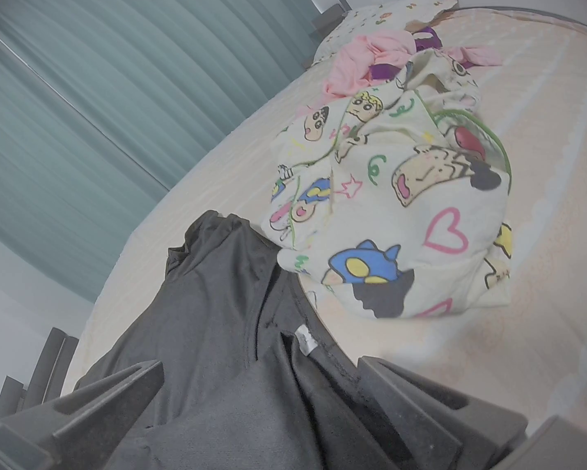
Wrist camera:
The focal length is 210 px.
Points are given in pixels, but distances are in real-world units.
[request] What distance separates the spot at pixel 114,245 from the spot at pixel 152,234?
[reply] 53.0 inches
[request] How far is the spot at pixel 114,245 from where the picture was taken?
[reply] 58.4 inches
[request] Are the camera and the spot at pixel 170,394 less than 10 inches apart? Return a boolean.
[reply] true
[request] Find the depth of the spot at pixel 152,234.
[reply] 26.6 inches
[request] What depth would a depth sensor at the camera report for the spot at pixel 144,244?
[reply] 26.2 inches
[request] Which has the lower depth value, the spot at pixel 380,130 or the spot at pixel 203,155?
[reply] the spot at pixel 380,130
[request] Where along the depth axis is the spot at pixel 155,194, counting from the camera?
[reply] 55.6 inches
